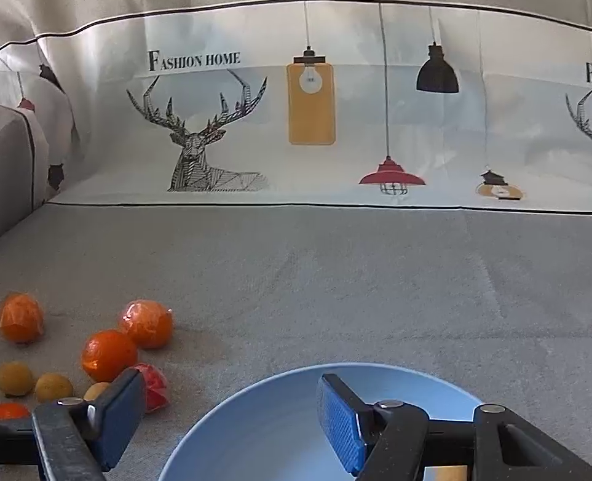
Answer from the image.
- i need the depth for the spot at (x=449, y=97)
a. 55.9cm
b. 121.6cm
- a. 55.9cm
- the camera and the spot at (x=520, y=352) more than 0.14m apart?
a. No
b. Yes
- b. Yes
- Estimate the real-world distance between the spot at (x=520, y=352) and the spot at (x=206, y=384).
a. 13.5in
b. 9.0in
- b. 9.0in
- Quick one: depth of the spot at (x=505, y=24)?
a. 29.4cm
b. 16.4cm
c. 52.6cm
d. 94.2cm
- c. 52.6cm
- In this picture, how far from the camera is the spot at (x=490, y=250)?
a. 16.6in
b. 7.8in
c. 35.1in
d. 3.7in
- a. 16.6in
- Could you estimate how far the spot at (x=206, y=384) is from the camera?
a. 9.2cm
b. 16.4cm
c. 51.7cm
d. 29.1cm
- d. 29.1cm
